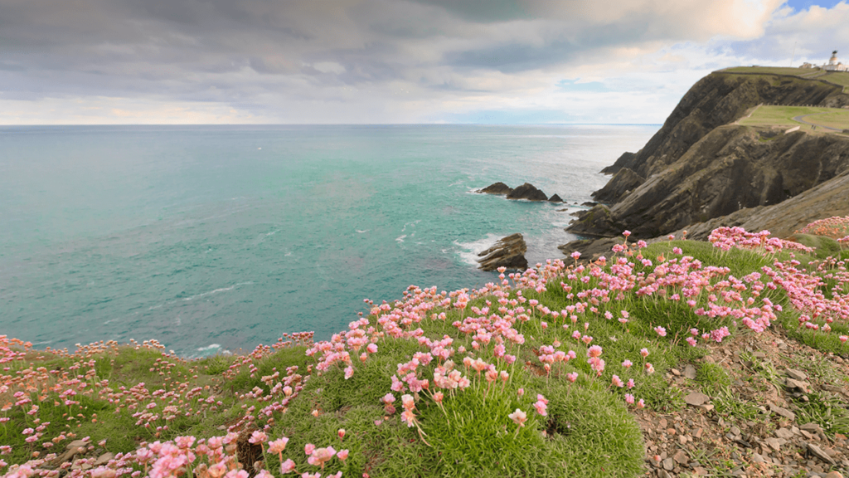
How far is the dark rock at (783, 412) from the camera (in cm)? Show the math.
Edges: (768, 406), (795, 417)
Actual size ≈ 42.1 cm
Size in the image = √((795 − 768)² + (417 − 406)²) = 29 px
Focal length ≈ 330 px
Depth = focal length × actual size ÷ size in the image = 330 × 42.1 ÷ 29 = 479.1 cm
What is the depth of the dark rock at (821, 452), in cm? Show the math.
Edges: (808, 443), (834, 464)
Actual size ≈ 41.0 cm
Size in the image = √((834 − 808)² + (464 − 443)²) = 33 px
Depth = focal length × actual size ÷ size in the image = 330 × 41.0 ÷ 33 = 410.0 cm
